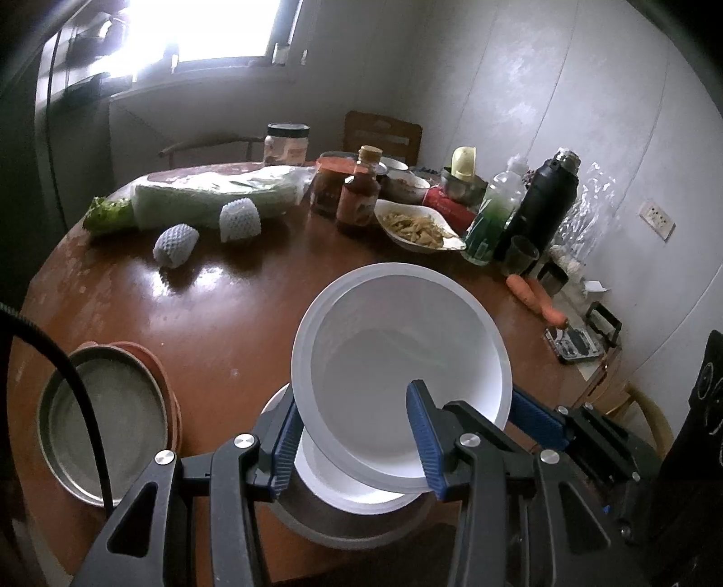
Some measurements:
- distance from camera to the grey bowl at [344, 528]? In mm, please. Digits only.
= 143
- What's the length of the vector from the white bowl at [398, 375] to the grey bowl at [344, 528]? In mm, please. Digits only.
= 112
- Has the black flask at [542, 202] got more than 200 mm of space between it and the camera?
= Yep.
- Quick one: depth of the white bowl at [398, 375]? In mm, please. Digits only.
= 156
- Estimate depth: the green bottle at [493, 216]. In mm, please. Digits only.
= 430
